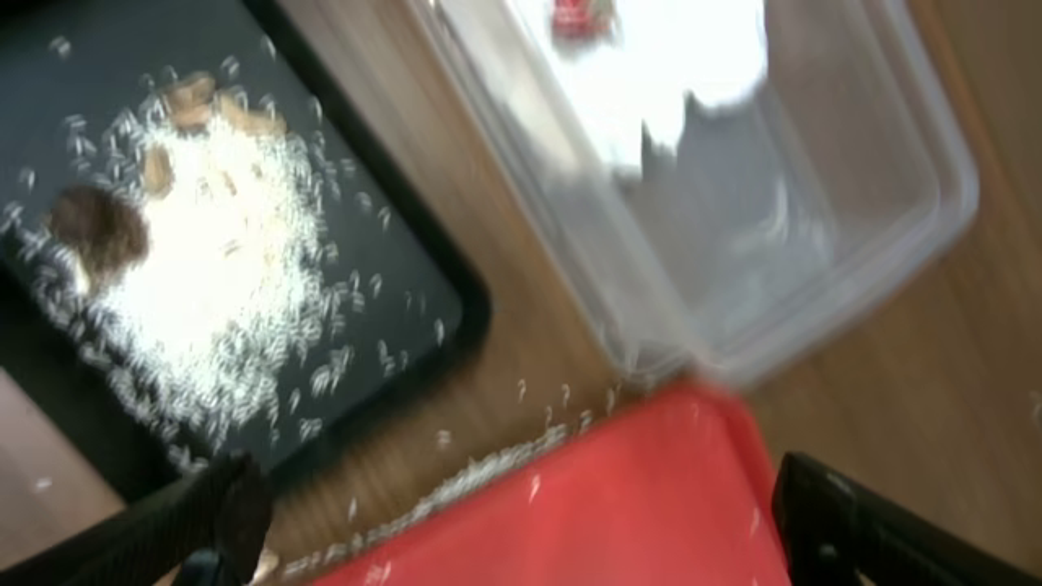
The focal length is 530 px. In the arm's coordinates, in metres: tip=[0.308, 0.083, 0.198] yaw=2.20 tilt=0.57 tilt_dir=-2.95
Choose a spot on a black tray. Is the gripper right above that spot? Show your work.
Black tray: at (132, 38)
Where the gripper would land: (421, 373)
Gap right in the picture ≈ -0.148 m
Gap up in the picture ≈ 0.171 m
Picture right, in the arm's axes = (cos(yaw), sin(yaw)) = (cos(2.20), sin(2.20)) = (-0.589, 0.808)
Picture up, in the arm's axes = (-sin(yaw), cos(yaw)) = (-0.808, -0.589)
Move = gap right * picture right + gap up * picture up = -0.148 * (-0.589, 0.808) + 0.171 * (-0.808, -0.589) = (-0.051, -0.220) m
Target = tip + move = (0.308, 0.083) + (-0.051, -0.220) = (0.257, -0.137) m
Length of the move = sqrt((-0.051)^2 + (-0.220)^2) = 0.226 m
Lined up (within 0.02 m)? 0.226 >= 0.02, so no
